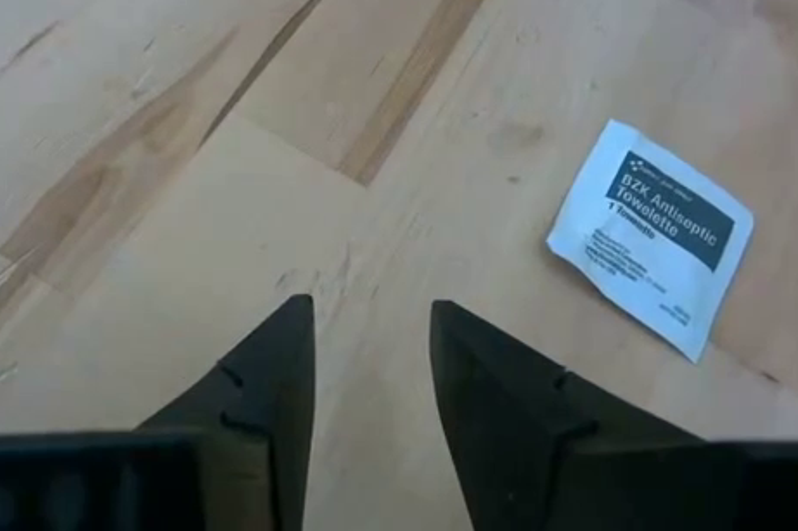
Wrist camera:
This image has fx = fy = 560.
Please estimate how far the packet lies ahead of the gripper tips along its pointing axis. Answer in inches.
2 inches.
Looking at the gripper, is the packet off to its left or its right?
Right.
